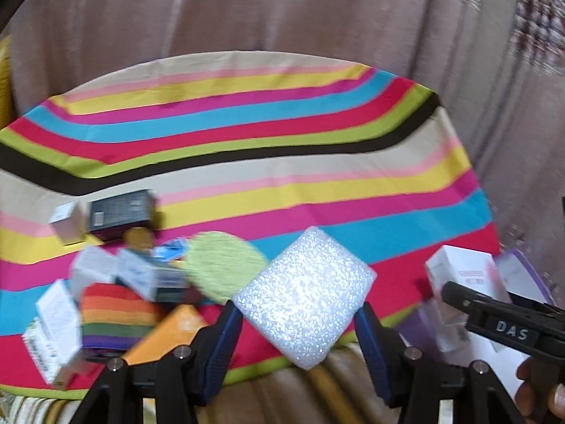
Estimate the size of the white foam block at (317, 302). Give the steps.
Physical size ≈ 4.7 cm
Edge pixels: (271, 260), (346, 329)
Size in the image = √((346 − 271)² + (329 − 260)²) = 102 px
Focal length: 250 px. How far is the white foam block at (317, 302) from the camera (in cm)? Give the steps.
Depth = focal length × physical size ÷ size in the image = 250 × 4.7 ÷ 102 = 11.5 cm
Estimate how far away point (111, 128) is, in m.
0.353
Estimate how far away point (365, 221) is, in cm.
30.1
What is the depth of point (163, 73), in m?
0.381
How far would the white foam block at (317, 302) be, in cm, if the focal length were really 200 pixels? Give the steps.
Depth = focal length × physical size ÷ size in the image = 200 × 4.7 ÷ 102 = 9.2 cm
